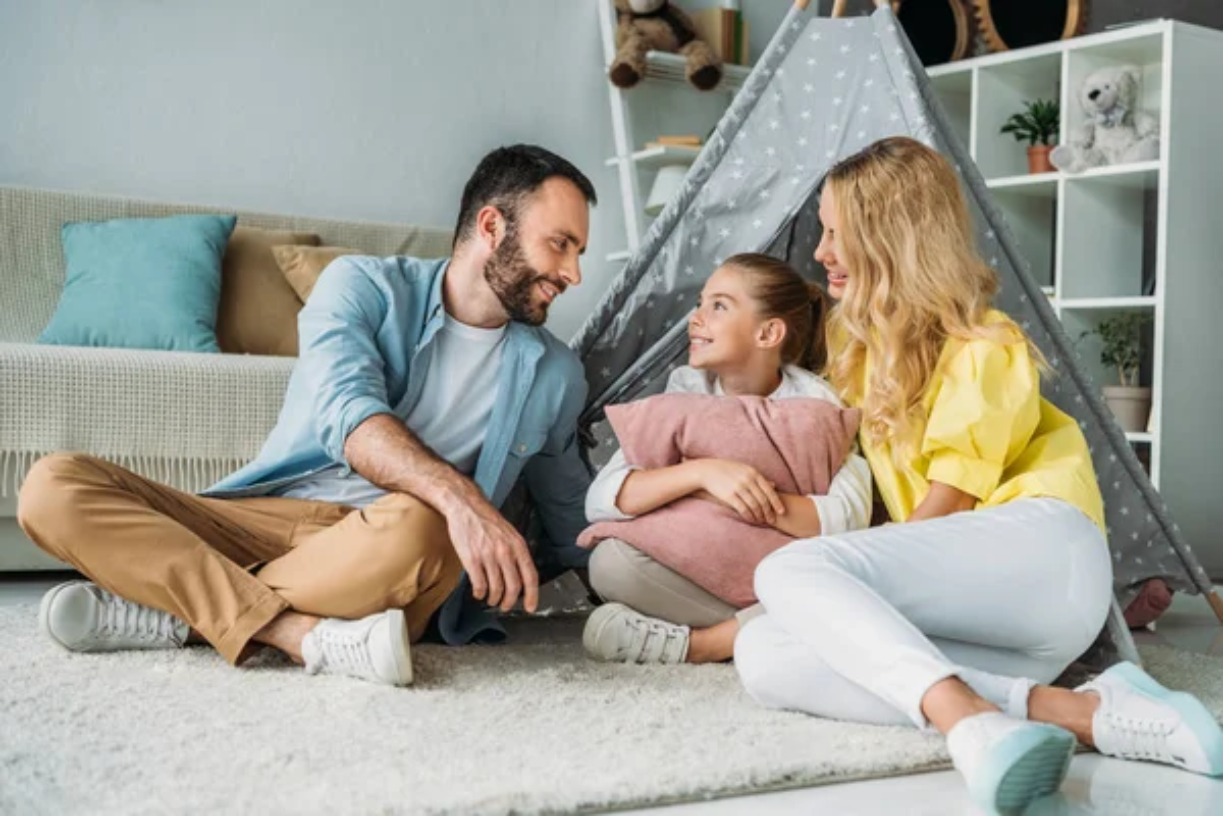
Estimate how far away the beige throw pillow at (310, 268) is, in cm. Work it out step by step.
Edges: (272, 252), (359, 253)
Real span ~ 22.1 cm
Apparent span = sqrt((359 - 272)**2 + (253 - 252)**2) = 87 px
Focal length ~ 1380 px
Distance from the camera = focal length * real span / apparent span = 1380 * 22.1 / 87 = 350.6 cm
